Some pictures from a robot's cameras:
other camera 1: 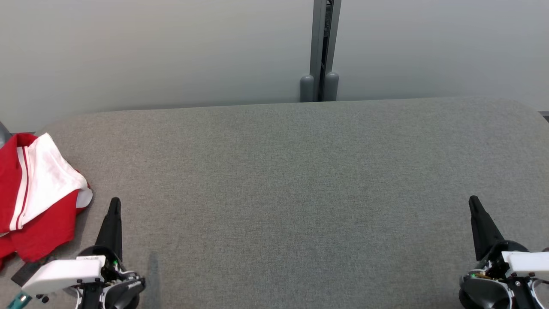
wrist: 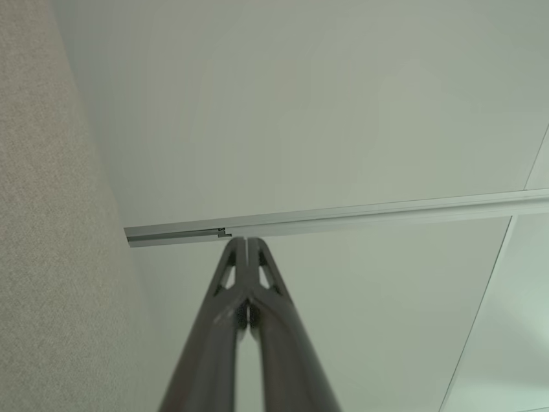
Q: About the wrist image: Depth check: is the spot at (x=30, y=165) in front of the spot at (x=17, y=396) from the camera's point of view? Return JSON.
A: {"result": false}
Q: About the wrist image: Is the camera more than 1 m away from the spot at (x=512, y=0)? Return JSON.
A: {"result": false}
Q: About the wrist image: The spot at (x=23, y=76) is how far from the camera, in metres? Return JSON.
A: {"result_m": 0.232}
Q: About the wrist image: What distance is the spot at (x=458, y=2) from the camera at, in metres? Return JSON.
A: {"result_m": 0.489}
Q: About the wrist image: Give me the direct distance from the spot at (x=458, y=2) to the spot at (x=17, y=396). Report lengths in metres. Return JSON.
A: {"result_m": 0.683}
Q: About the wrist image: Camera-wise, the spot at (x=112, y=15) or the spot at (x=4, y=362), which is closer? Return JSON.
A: {"result": "spot at (x=4, y=362)"}
